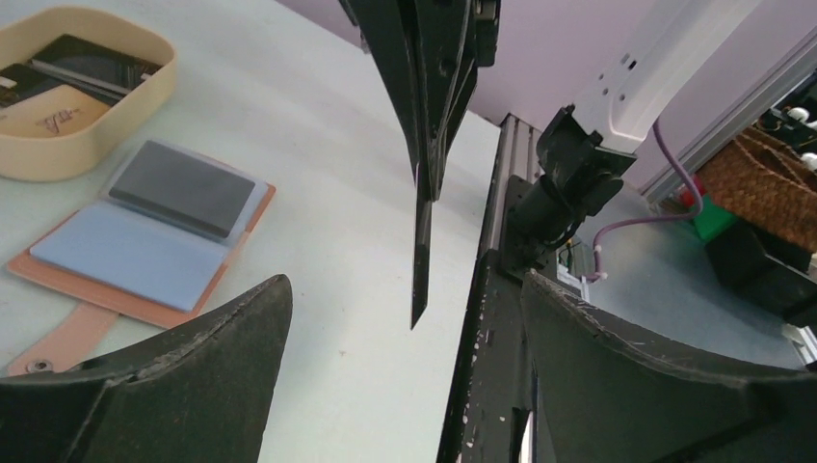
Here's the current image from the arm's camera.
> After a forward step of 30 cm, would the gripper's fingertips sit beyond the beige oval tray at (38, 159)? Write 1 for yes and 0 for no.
1
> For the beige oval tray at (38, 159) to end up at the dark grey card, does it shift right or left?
Right
